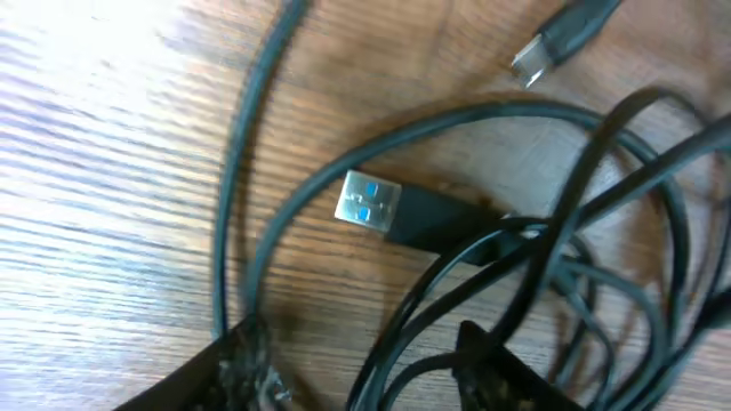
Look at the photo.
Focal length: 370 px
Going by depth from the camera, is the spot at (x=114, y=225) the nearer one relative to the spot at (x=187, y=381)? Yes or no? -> no
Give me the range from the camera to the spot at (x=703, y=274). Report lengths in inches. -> 5.0 in
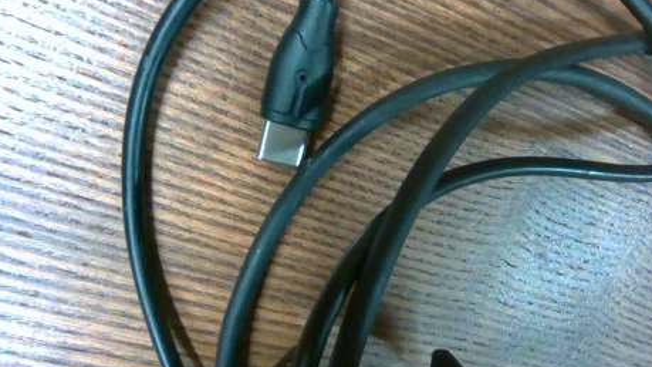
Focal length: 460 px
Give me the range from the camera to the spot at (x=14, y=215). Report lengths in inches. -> 3.2 in
